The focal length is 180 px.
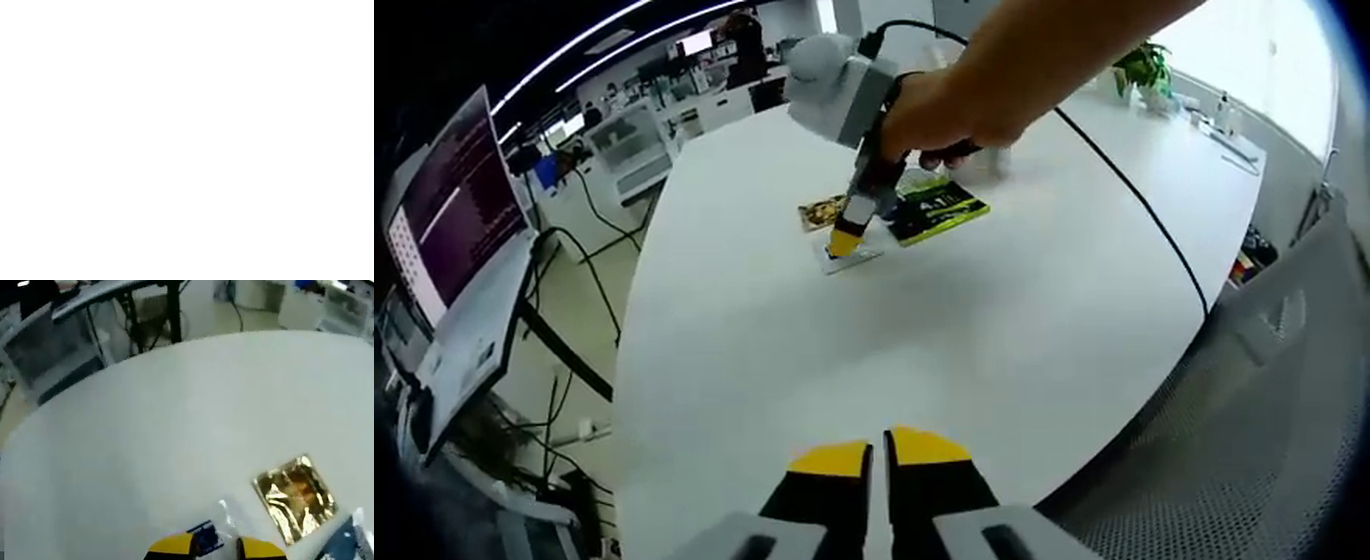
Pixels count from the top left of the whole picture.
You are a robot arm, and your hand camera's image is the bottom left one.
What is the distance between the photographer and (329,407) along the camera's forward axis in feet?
0.600

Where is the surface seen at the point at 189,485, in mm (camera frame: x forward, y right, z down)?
(137, 2, 52)

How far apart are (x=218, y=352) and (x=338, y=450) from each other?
8.36 inches

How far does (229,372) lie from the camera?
0.754ft

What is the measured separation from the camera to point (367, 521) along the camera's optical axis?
0.087 m

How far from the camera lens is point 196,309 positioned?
1.519 metres

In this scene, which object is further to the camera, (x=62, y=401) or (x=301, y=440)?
(x=62, y=401)

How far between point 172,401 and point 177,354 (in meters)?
0.109

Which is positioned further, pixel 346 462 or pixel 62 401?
pixel 62 401

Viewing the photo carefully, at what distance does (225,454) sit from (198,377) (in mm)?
113

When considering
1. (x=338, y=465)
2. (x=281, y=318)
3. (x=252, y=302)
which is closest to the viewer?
(x=338, y=465)

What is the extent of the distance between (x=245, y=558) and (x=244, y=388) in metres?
0.180

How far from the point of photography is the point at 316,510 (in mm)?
108

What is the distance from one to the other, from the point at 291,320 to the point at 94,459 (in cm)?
264.1

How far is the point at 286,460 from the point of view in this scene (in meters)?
0.143

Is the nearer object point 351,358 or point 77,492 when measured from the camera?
point 77,492

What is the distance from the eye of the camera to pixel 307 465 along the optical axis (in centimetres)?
13.5

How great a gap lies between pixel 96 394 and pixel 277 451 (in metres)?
0.229

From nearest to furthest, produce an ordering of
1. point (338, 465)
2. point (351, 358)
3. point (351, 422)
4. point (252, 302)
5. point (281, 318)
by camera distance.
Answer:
point (338, 465)
point (351, 422)
point (351, 358)
point (281, 318)
point (252, 302)

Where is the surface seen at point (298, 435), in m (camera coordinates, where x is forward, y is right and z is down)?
(0.159, 0.110, 0.012)

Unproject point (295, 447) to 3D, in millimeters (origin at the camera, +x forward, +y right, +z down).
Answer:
(150, 102, 23)

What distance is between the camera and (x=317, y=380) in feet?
0.721

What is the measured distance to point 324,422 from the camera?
0.548 feet
